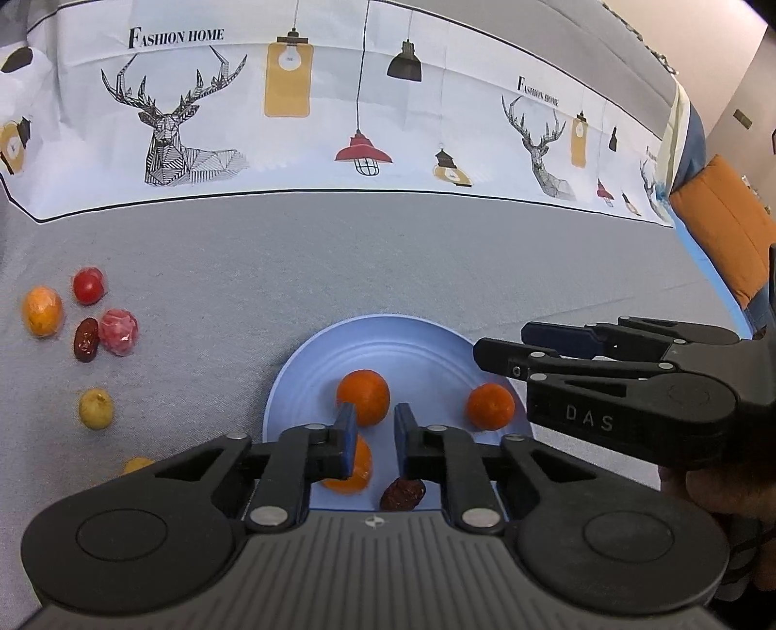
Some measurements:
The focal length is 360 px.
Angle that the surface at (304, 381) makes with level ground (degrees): 40 deg
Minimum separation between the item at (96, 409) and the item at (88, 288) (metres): 0.081m
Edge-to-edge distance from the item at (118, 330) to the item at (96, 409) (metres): 0.034m
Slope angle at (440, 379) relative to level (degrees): 4 deg
